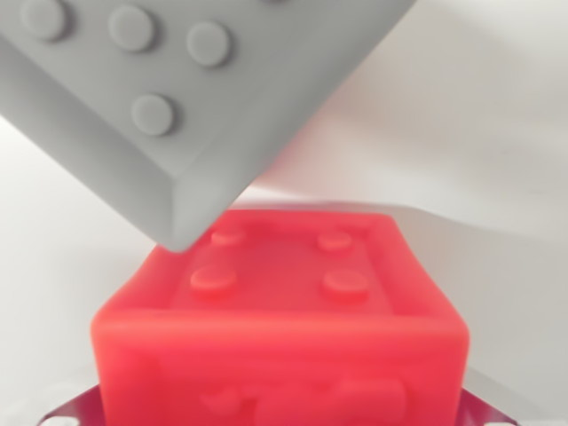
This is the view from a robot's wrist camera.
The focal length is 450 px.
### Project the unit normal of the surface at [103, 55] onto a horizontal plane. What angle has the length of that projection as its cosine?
89°.

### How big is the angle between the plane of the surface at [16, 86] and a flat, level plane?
30°.

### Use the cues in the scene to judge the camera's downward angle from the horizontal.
74°.

